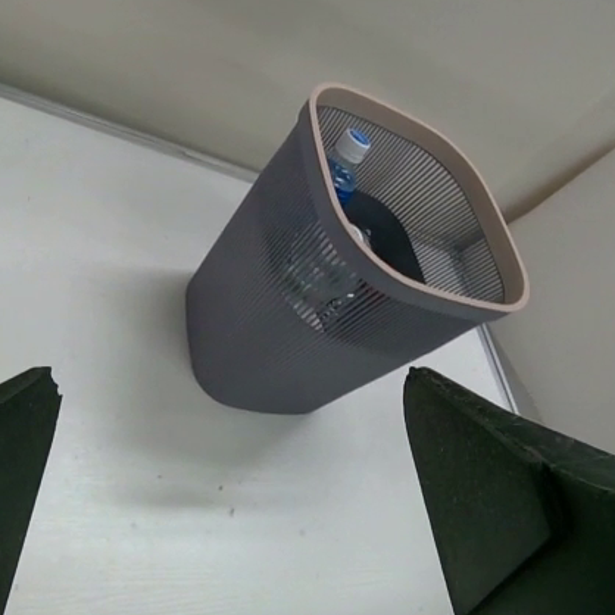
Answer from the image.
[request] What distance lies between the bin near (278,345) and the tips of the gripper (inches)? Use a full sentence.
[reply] The bin near (278,345) lies roughly 16.1 inches from the fingertips.
